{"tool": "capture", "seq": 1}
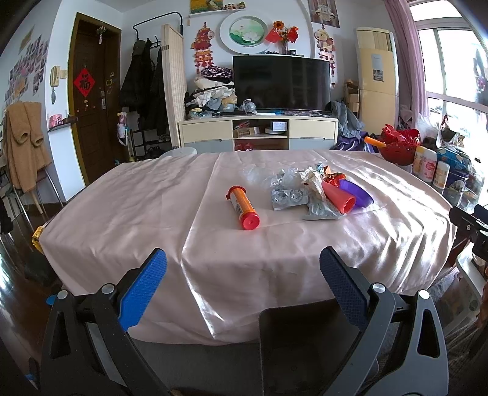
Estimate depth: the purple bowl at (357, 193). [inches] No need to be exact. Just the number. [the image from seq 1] 11
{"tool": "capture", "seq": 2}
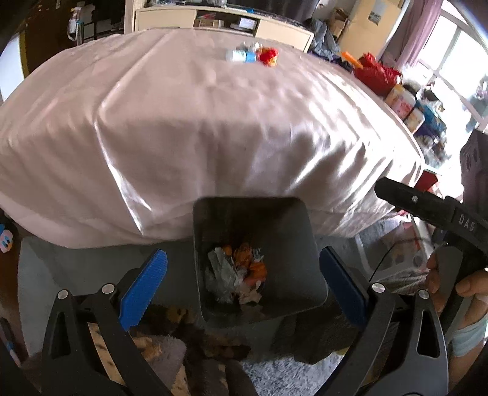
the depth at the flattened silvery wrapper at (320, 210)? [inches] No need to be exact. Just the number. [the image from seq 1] 11
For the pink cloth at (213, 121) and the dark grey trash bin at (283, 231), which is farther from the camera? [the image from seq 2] dark grey trash bin
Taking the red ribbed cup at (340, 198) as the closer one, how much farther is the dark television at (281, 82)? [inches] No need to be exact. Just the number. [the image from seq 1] 57
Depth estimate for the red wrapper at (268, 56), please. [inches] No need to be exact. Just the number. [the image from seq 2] 11
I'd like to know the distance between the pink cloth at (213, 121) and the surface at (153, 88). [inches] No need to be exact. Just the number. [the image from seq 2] 3
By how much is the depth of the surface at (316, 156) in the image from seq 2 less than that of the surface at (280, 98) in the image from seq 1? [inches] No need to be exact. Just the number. 63
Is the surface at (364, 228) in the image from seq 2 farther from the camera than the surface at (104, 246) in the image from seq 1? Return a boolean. True
